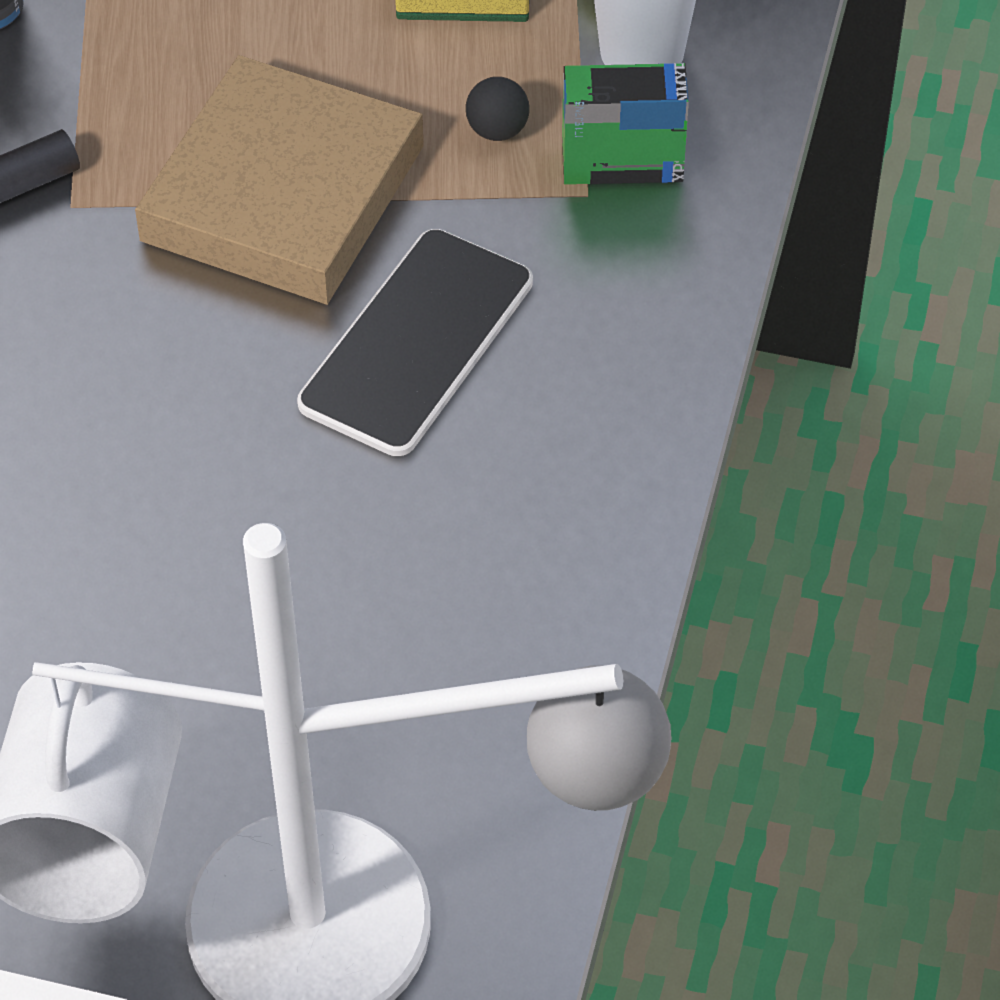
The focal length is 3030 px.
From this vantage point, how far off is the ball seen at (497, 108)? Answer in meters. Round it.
1.9 m

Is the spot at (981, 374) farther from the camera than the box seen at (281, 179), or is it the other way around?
The spot at (981, 374)

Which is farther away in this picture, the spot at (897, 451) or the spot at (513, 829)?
The spot at (897, 451)

